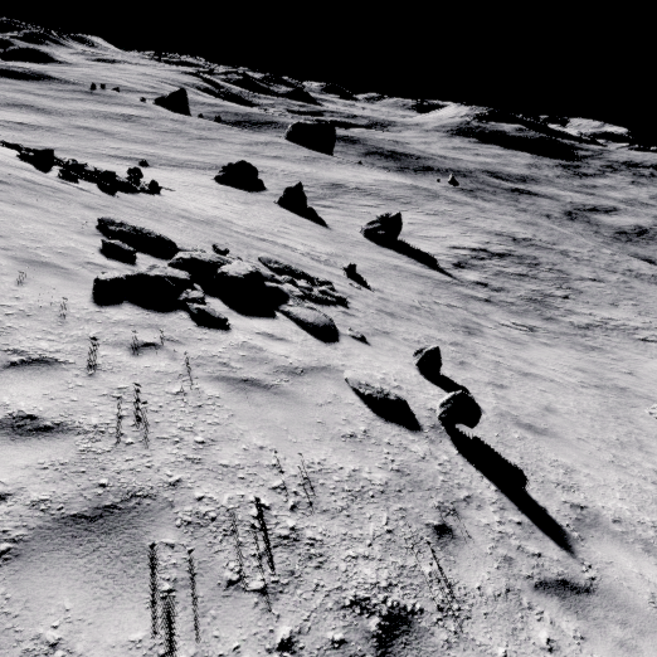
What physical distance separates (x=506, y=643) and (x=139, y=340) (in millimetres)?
4978

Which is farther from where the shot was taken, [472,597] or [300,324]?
[300,324]

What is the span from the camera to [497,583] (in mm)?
3956

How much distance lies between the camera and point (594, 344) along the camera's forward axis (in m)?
19.3

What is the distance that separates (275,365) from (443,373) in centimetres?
484

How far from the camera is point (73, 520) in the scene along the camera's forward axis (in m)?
2.69

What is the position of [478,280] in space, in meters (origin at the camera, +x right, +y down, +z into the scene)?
(9.22, -3.04, 25.46)

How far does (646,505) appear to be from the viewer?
685 centimetres

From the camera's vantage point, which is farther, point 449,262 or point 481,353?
point 449,262

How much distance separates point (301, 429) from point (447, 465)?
84.0 inches

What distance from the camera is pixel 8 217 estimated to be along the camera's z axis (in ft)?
25.2

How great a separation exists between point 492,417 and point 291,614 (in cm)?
608

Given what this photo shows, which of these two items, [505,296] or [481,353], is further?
[505,296]

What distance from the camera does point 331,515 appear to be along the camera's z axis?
380 cm

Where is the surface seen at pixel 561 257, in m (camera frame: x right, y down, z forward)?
(20.94, -6.49, 37.60)

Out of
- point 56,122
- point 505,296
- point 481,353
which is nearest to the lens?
point 481,353

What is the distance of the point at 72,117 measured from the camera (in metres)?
65.5

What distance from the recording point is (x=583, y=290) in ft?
95.2

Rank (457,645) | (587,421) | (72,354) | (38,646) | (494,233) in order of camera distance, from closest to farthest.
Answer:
(38,646) → (457,645) → (72,354) → (587,421) → (494,233)

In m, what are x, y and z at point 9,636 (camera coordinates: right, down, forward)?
(-1.66, 1.60, 2.03)

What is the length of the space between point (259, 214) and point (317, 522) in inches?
922

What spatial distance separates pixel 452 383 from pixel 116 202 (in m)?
12.0

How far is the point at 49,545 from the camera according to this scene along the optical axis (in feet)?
8.15
